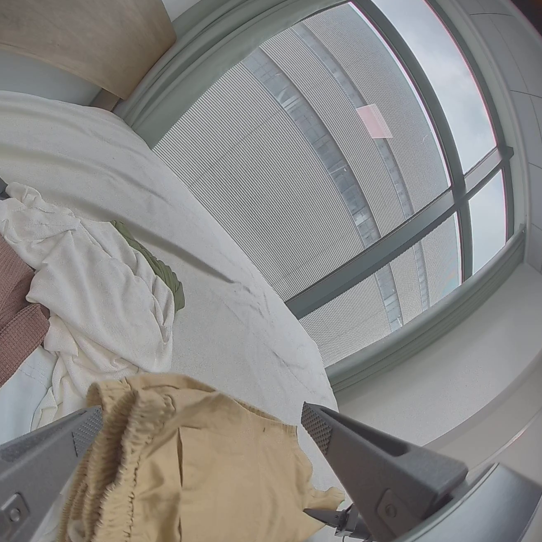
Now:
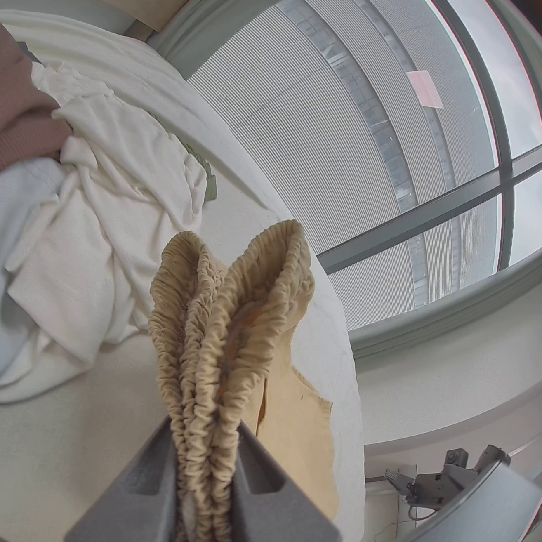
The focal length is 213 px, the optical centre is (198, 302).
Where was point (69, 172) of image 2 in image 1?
[55, 360]
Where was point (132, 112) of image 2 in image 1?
[99, 254]
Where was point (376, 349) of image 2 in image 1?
[356, 380]
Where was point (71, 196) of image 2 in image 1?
[62, 390]
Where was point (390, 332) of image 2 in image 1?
[366, 362]
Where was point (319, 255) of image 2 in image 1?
[289, 301]
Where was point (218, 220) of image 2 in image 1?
[187, 325]
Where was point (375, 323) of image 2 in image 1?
[351, 355]
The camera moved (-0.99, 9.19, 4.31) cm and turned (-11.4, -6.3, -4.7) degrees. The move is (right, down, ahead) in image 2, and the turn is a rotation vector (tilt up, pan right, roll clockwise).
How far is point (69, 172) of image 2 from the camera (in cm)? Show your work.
In image 1: (55, 360)
Lens distortion: too large to triangulate
Depth by eye ≈ 11.6 cm
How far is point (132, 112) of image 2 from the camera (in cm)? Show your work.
In image 1: (99, 254)
Lens distortion: too large to triangulate
Depth by eye ≈ 16.9 cm
